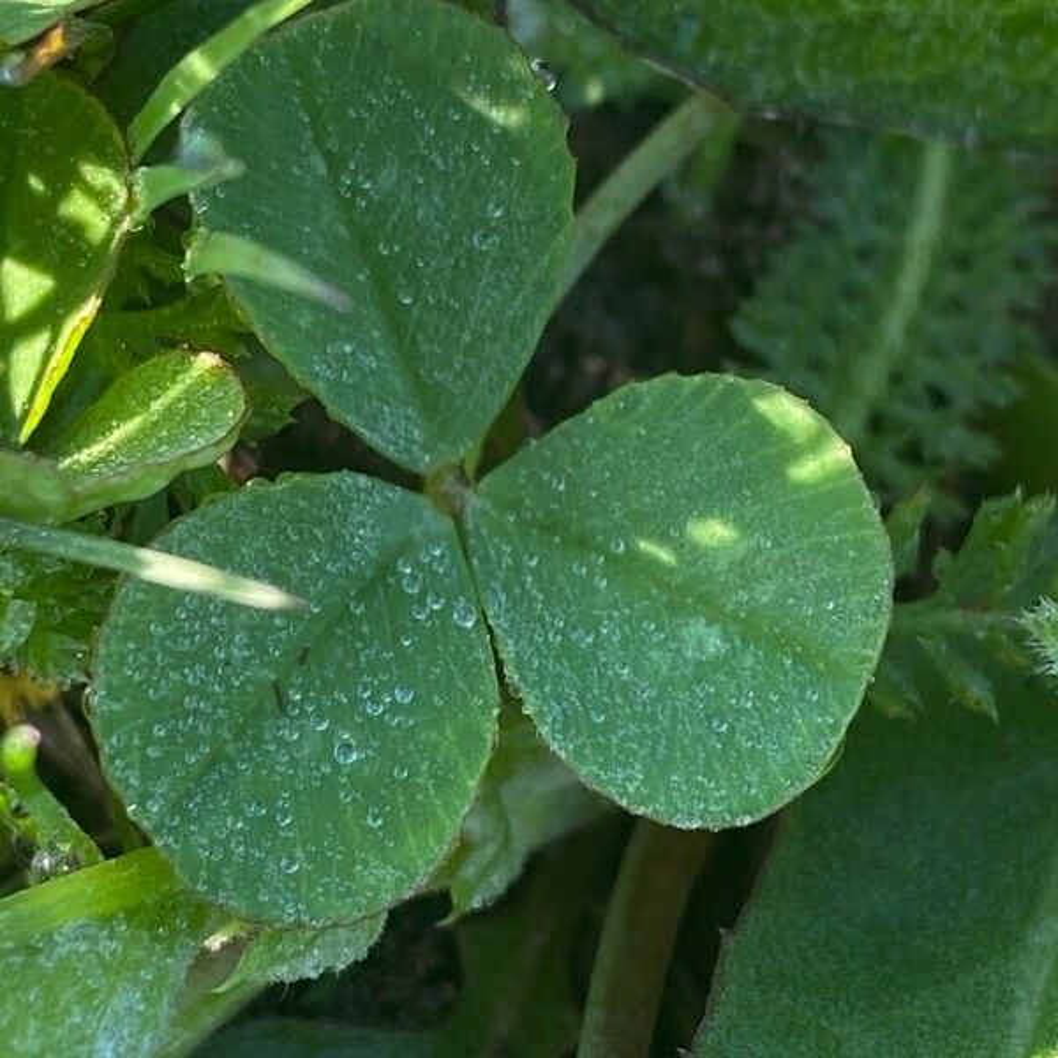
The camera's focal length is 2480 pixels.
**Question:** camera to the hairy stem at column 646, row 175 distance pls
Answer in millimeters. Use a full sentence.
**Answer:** In this image, the depth of the hairy stem at column 646, row 175 is roughly 122 mm.

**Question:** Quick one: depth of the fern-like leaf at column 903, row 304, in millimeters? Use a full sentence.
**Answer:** Measured from the camera, the fern-like leaf at column 903, row 304 is 127 mm away.

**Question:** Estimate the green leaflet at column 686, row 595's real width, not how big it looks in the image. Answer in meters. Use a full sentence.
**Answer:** The green leaflet at column 686, row 595 has a width of 0.017 m.

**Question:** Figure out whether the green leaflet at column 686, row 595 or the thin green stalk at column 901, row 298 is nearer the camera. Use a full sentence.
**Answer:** In the depth comparison of the thin green stalk at column 901, row 298 and the green leaflet at column 686, row 595, the closer one is the green leaflet.

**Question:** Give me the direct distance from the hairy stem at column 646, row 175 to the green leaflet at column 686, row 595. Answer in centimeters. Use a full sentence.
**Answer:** The hairy stem at column 646, row 175 and the green leaflet at column 686, row 595 sit about 3.2 cm from each other.

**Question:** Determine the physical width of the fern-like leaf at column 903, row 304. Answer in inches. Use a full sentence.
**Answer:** Measured across, the fern-like leaf at column 903, row 304 comes to 0.6 in.

